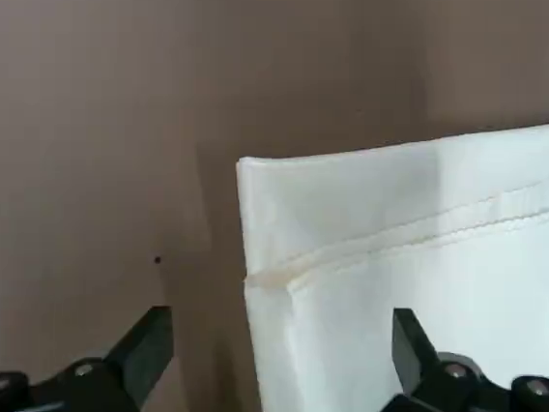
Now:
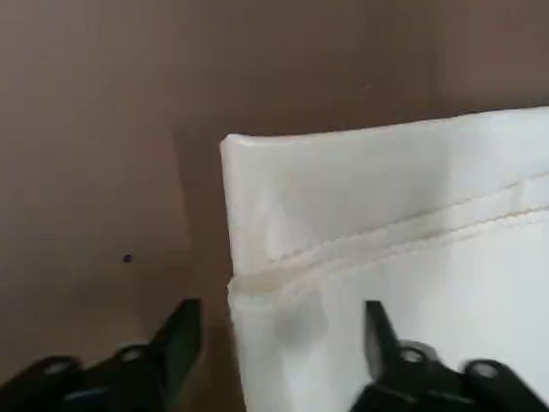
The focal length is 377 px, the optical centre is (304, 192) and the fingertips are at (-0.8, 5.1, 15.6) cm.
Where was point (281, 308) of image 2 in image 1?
[288, 301]
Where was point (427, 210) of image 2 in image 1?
[415, 219]
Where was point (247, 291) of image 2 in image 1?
[259, 286]
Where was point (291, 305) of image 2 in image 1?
[296, 298]
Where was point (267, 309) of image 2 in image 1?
[276, 301]
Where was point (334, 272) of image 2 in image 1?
[335, 270]
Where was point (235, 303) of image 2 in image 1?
[249, 294]
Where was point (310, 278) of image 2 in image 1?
[313, 275]
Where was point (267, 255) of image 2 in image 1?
[275, 257]
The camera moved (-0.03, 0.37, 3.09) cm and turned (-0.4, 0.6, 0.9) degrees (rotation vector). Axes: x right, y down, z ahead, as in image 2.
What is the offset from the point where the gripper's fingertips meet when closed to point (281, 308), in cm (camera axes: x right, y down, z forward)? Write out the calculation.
In image 1: (288, 301)
Lens distortion: small, but the parallax is too slight for a reliable depth
Estimated depth ≈ 16.7 cm
Right of the camera = (x - centre x) · depth / focal length = (281 - 304) · 16.7 / 377 = -1.0 cm
Down from the camera = (y - centre y) · depth / focal length = (308 - 192) · 16.7 / 377 = 5.1 cm
From the fingertips = (right, down, depth) - fingertips = (-1.0, 5.1, 16.7) - (-0.8, 5.1, 15.6) = (-0.2, 0.0, 1.1) cm
Between the fingers? maybe
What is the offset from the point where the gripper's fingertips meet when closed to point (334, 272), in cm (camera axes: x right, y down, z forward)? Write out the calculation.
In image 1: (335, 270)
Lens distortion: small
Corrected for the turn = (335, 270) rotated by (0.4, -0.6, -0.9) degrees = (332, 267)
Shift in y = 267 - 272 = -5 px, too small to triangulate
Estimated depth ≈ 17.8 cm
Right of the camera = (x - centre x) · depth / focal length = (334 - 304) · 17.8 / 377 = 1.4 cm
Down from the camera = (y - centre y) · depth / focal length = (272 - 192) · 17.8 / 377 = 3.8 cm
From the fingertips = (right, down, depth) - fingertips = (1.4, 3.8, 17.8) - (-0.8, 5.1, 15.6) = (2.2, -1.3, 2.2) cm
Between the fingers? no
